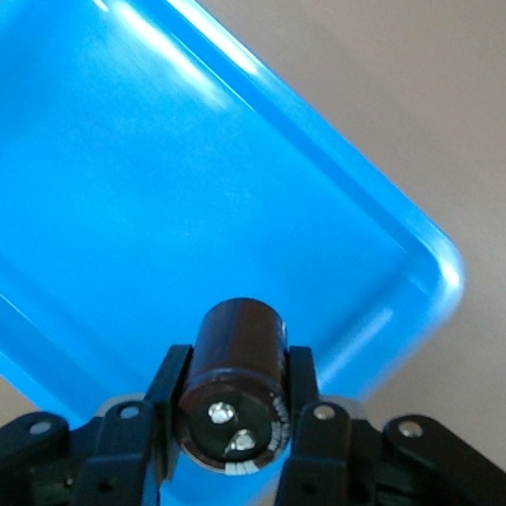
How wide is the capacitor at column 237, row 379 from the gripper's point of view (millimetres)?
I'd say 26 millimetres.

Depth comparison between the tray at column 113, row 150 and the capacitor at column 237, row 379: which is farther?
The tray is farther.

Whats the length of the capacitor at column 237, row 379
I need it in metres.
Probably 0.053 metres.

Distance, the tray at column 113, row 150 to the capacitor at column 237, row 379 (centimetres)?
It's about 24.1 centimetres.

